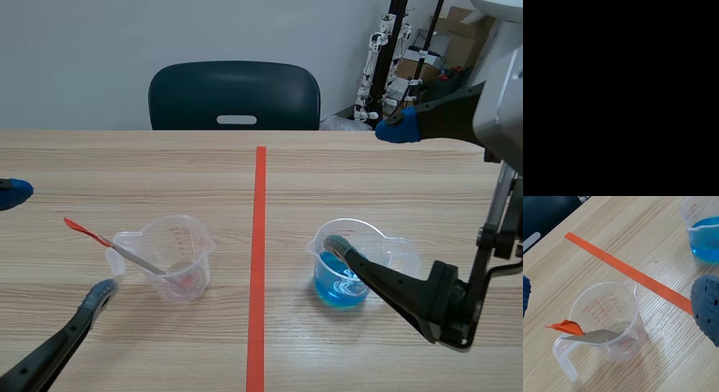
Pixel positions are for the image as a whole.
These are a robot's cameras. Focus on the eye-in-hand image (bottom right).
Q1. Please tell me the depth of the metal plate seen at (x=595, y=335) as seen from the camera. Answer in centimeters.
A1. The camera is 27 centimeters from the metal plate seen at (x=595, y=335).

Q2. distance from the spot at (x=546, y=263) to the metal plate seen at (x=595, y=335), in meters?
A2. It's about 0.32 meters.

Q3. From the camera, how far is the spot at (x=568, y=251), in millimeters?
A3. Estimated at 535 millimeters.

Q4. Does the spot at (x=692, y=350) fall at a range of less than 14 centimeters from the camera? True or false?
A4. false

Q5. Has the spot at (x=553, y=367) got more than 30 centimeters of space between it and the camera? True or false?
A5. true

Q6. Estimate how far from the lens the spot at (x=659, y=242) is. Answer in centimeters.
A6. Depth: 46 centimeters.

